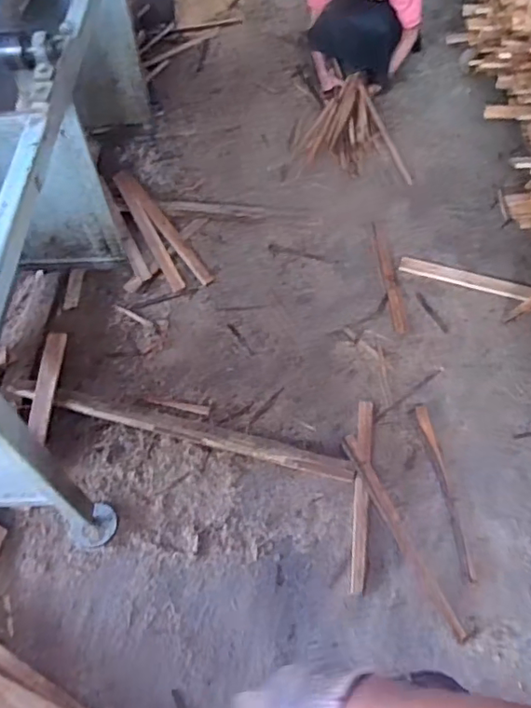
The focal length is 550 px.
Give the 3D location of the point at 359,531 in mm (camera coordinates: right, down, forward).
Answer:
(245, 465, 1446)

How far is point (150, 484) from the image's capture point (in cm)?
151.0

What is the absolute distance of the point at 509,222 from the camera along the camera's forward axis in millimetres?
1978

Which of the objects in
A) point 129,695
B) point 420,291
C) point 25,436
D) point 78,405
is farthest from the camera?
point 420,291

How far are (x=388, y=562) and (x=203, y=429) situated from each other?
1.995ft

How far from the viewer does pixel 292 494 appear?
1499 millimetres

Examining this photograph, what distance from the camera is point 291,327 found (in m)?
1.790

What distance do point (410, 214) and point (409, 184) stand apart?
0.543 feet

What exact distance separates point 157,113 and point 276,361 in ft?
4.296

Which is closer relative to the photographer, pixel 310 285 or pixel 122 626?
pixel 122 626

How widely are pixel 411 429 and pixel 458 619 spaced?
1.626ft

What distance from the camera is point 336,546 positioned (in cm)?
142.8

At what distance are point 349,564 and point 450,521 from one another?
29.3cm

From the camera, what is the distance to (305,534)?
4.742ft

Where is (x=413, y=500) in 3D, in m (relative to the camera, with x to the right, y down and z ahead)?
(0.398, 0.395, 1.487)

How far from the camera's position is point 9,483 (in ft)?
4.046

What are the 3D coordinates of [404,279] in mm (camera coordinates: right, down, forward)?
(474, -255, 1876)

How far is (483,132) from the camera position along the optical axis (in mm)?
2314

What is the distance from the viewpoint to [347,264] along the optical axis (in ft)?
6.375

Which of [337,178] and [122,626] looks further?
[337,178]

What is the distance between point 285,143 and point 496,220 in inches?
35.26

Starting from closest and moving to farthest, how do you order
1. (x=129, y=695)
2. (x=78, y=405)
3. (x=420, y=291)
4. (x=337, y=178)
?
(x=129, y=695) → (x=78, y=405) → (x=420, y=291) → (x=337, y=178)

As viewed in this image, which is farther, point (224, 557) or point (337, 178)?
point (337, 178)
